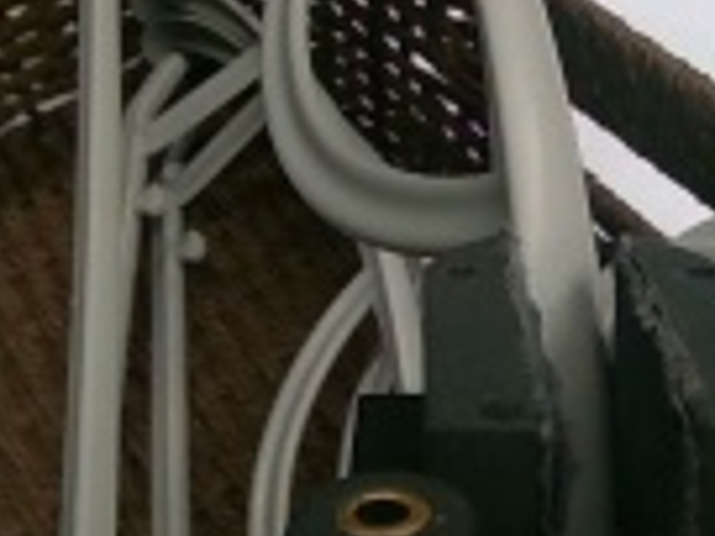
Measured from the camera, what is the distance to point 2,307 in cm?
35.4

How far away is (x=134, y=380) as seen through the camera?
33.7cm

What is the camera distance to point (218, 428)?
324 mm

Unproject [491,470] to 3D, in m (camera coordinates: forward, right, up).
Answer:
(0.080, 0.010, -0.014)

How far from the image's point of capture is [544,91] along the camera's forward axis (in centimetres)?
13.7

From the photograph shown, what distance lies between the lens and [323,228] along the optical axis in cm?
37.1

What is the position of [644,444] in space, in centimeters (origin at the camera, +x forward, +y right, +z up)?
(8.8, 2.3, -1.4)

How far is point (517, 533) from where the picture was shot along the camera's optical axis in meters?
0.081

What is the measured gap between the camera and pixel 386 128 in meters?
0.362

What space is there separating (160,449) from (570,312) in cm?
22.3

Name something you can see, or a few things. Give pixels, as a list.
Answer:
- grey hanger [549,134]

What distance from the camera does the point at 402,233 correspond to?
15.9cm

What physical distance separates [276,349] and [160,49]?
0.410 feet
